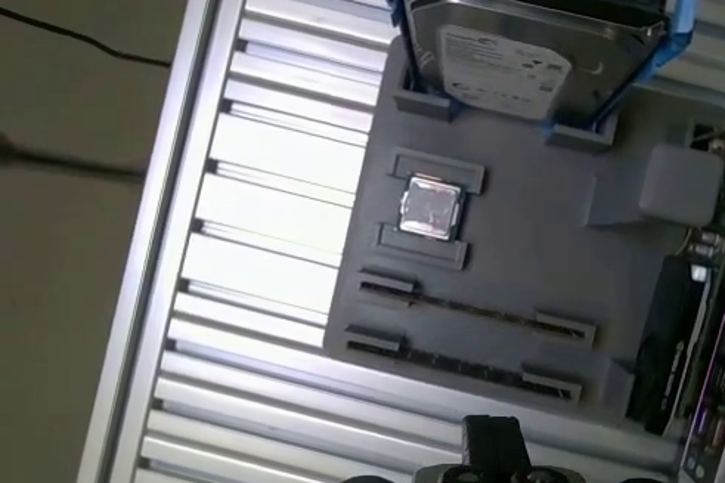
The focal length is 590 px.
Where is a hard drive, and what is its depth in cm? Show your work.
Pixel: (519, 40)
Edge pixels: (389, 2), (655, 67)
Apparent size = sqrt((655 - 389)**2 + (67 - 2)**2) = 274 px
Actual size ~ 11.0 cm
Depth = focal length * actual size / apparent size = 590 * 11.0 / 274 = 23.7 cm
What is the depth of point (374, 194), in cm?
35.9
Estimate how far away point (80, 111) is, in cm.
115.8
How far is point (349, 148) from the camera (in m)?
0.367
